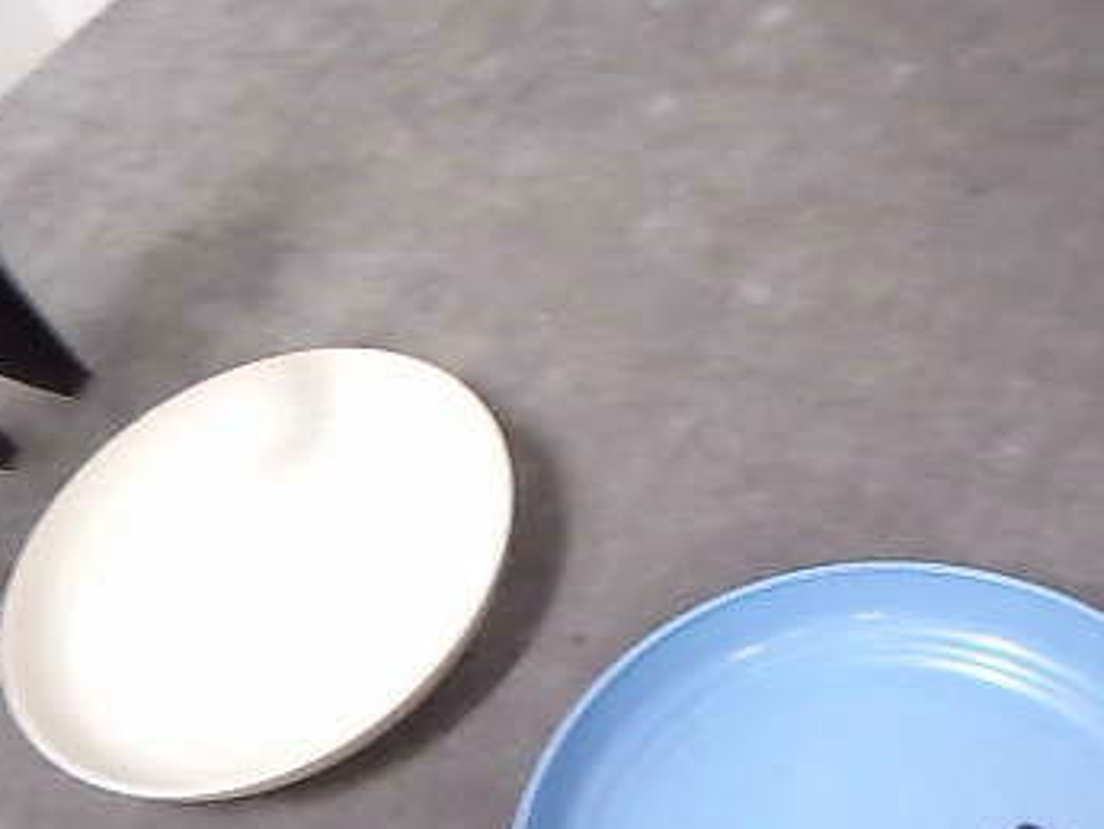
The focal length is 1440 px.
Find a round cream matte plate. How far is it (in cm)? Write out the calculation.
Position in the image: (264, 568)
Opposite edges: (7, 701), (508, 451)
Apparent span = sqrt((508 - 7)^2 + (701 - 451)^2) = 560 px
True span: about 19.9 cm
Depth = focal length * true span / apparent span = 1440 * 19.9 / 560 = 51.2 cm
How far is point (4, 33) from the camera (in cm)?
151.3
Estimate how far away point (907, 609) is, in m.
0.428
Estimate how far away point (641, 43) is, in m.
0.681
